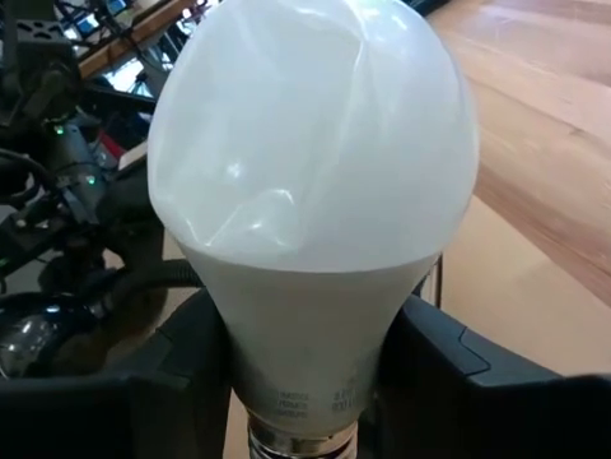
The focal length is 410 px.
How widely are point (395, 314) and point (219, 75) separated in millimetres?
54

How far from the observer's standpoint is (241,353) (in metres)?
0.081

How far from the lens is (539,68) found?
15.98 inches

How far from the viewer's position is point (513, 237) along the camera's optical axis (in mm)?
293

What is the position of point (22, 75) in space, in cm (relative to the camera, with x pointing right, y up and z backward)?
(-24.3, 13.2, -33.5)

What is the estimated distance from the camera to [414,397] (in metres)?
0.077

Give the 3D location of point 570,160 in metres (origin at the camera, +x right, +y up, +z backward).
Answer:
(0.195, 0.051, -0.317)

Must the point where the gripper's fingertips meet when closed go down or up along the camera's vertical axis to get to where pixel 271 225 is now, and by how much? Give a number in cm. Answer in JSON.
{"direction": "up", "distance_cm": 1.9}

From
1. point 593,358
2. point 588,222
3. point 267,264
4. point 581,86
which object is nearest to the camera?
point 267,264

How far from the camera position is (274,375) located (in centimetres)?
8.0

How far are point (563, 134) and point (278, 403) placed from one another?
1.131 ft

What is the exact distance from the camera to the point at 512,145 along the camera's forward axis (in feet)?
1.155

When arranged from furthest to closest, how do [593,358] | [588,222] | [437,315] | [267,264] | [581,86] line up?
[581,86] > [588,222] > [593,358] > [437,315] > [267,264]

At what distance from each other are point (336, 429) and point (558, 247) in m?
0.242

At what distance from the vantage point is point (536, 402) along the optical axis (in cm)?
4.7

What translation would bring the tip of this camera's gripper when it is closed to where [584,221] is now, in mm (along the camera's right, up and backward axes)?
(178, 24, -170)

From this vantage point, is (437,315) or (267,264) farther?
(437,315)

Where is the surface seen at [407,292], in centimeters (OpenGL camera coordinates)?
(1.8, -1.1, -7.5)

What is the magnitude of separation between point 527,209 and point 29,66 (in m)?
0.415

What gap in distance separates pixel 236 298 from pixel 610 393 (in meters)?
0.050

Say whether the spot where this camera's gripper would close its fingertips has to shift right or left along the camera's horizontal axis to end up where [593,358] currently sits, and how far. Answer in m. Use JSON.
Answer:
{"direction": "right", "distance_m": 0.147}

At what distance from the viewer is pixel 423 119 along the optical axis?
0.067m

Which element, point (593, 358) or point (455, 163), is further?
point (593, 358)

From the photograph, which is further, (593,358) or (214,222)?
(593,358)

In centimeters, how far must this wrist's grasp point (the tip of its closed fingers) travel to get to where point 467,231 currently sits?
23.6

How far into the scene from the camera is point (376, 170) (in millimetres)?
64
